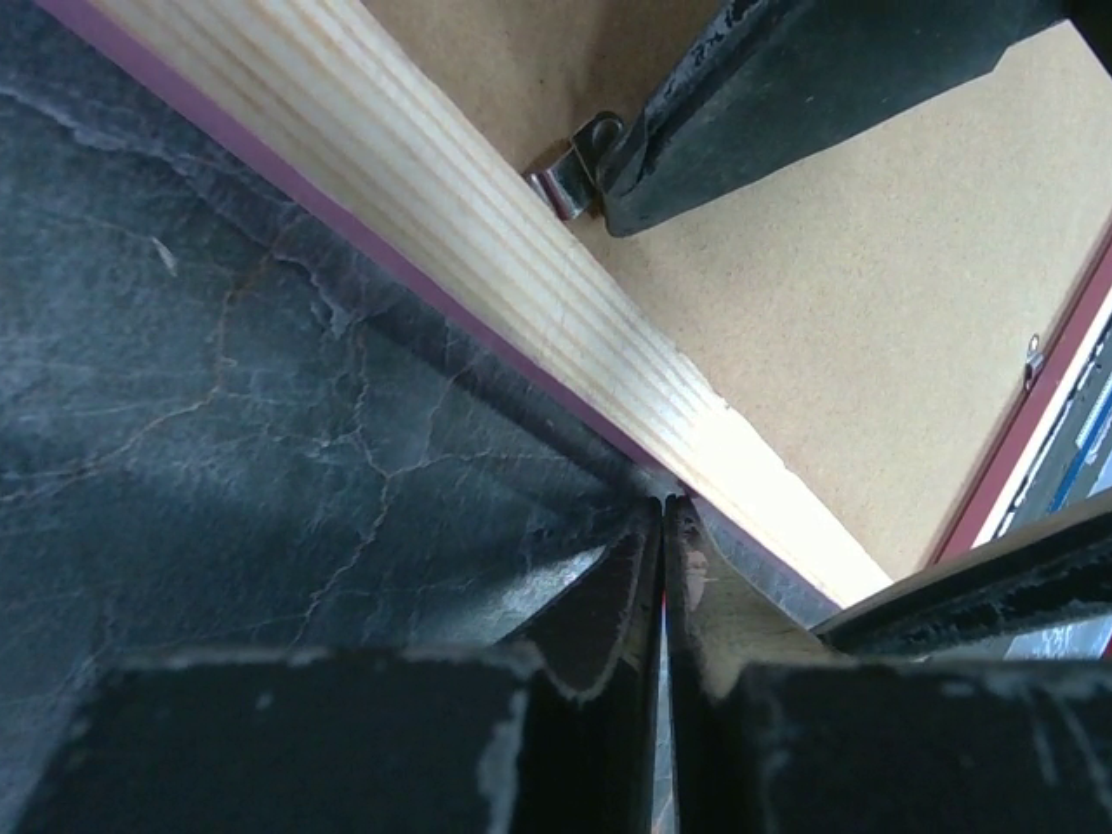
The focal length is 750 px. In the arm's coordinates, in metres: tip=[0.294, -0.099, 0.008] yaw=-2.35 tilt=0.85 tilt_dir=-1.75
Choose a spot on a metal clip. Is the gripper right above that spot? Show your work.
Metal clip: at (563, 183)
Going straight down, the gripper lands at: (660, 513)
Error right in the image: about -0.024 m
Error up in the image: about 0.067 m
Image right, in the arm's axes = (cos(yaw), sin(yaw)) = (cos(-2.35), sin(-2.35)) = (-0.703, -0.711)
Image up, in the arm's axes = (-sin(yaw), cos(yaw)) = (0.711, -0.703)
Move = error right * image right + error up * image up = -0.024 * (-0.703, -0.711) + 0.067 * (0.711, -0.703) = (0.065, -0.030) m
Goal = tip + move = (0.294, -0.099) + (0.065, -0.030) = (0.359, -0.129) m
Length of the move = sqrt(0.065^2 + (-0.030)^2) = 0.072 m
Lined up (within 0.02 m)? 0.072 >= 0.02, so no
